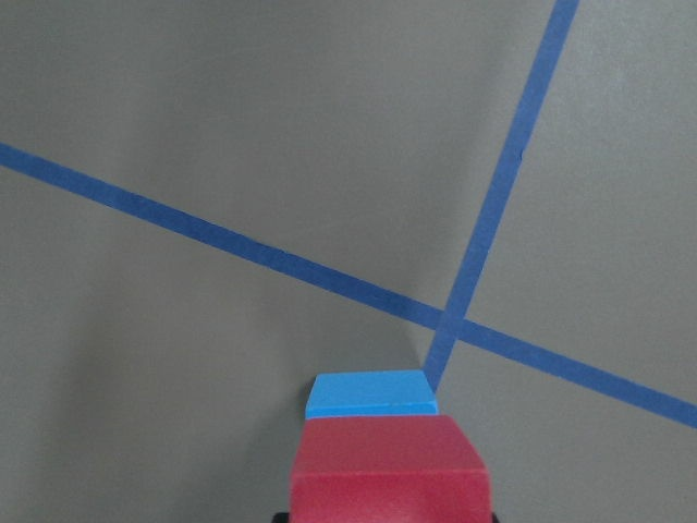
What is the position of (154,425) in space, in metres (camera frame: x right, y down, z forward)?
(-0.091, 0.076, 0.238)

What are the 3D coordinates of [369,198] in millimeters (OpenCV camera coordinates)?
(10, -30, 231)

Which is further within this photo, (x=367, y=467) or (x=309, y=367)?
(x=309, y=367)

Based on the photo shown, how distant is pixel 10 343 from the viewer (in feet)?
0.780

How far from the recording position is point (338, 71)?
0.229 metres

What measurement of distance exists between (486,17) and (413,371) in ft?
0.533

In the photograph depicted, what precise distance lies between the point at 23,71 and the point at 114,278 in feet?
0.343

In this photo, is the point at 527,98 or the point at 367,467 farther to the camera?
the point at 527,98

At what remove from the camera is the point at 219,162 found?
232 millimetres

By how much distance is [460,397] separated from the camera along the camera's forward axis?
0.234 meters

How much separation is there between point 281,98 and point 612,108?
149 mm

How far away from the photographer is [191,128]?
9.12 inches

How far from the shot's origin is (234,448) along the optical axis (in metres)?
0.237

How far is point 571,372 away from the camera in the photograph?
0.760ft

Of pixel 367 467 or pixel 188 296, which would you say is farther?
pixel 188 296

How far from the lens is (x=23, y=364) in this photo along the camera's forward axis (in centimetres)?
23.8

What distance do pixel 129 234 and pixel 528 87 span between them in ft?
0.637

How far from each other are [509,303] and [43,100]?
234 millimetres

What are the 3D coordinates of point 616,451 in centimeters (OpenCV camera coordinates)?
(12.4, 8.7, 23.3)

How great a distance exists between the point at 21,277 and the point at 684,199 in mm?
307

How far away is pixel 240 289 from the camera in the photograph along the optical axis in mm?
234
